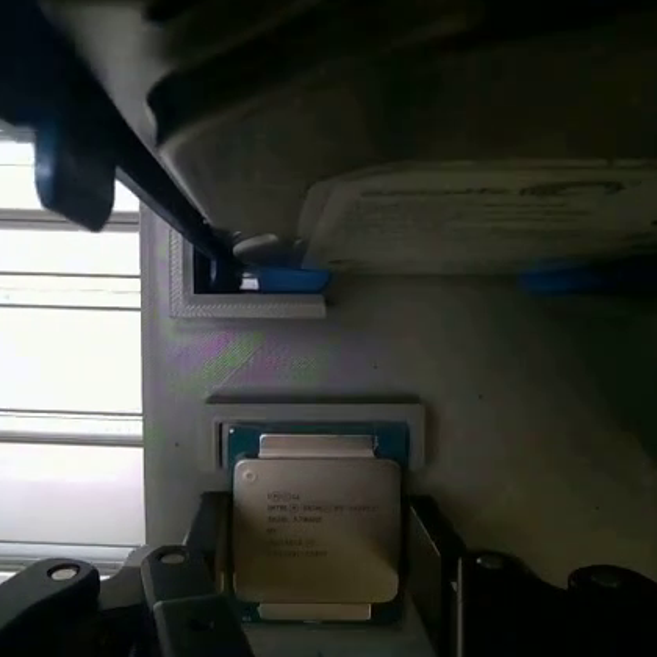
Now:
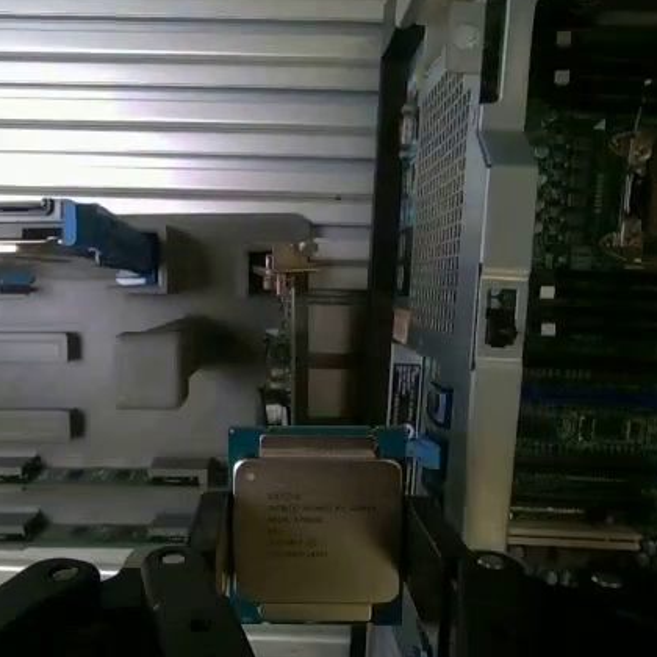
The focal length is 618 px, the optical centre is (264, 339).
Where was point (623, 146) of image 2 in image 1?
out of view
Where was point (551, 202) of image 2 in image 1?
out of view
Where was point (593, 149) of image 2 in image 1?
out of view
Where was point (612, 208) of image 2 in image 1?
out of view
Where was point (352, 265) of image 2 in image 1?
out of view
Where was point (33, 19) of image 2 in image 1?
out of view
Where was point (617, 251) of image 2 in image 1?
out of view
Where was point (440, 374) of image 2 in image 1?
out of view
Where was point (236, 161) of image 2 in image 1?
out of view
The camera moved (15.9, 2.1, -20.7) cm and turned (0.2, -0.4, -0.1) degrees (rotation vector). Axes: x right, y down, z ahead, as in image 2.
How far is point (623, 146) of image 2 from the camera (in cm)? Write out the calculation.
In image 1: out of view, so can't triangulate
Depth ≈ 34.4 cm
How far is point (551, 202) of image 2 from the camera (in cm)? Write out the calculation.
In image 1: out of view, so can't triangulate
Depth ≈ 34.9 cm
